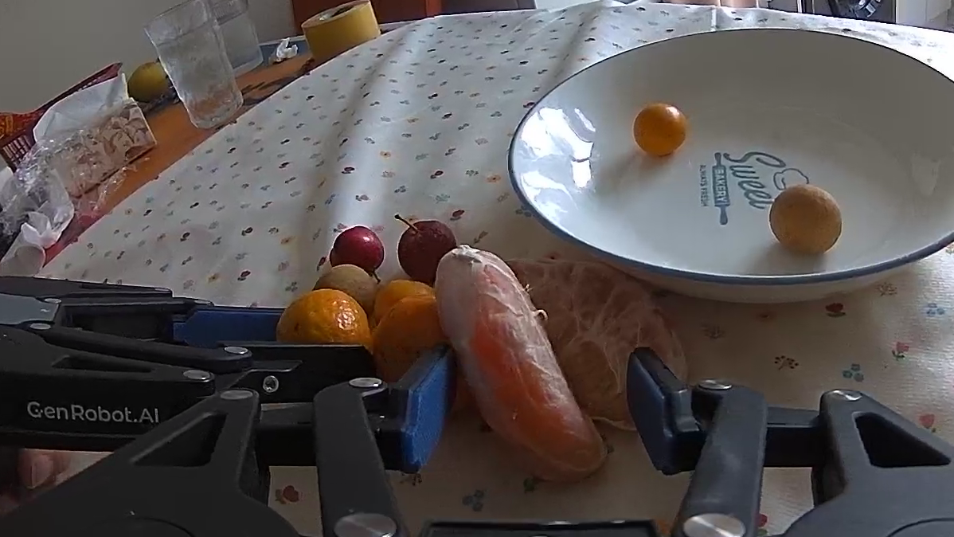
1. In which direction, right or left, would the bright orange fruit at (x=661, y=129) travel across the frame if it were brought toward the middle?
Left.
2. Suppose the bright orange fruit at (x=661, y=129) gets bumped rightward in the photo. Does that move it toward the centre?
No.
